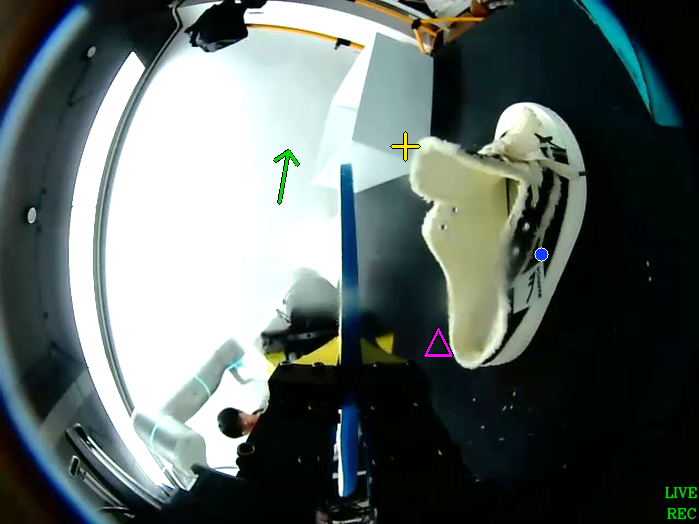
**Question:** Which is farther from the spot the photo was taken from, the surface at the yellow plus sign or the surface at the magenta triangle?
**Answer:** the surface at the yellow plus sign

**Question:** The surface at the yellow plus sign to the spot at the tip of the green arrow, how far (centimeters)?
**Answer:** roughly 128.1 cm

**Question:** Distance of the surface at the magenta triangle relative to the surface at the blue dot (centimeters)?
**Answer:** roughly 19.6 cm

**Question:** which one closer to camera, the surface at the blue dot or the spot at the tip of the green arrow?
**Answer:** the surface at the blue dot

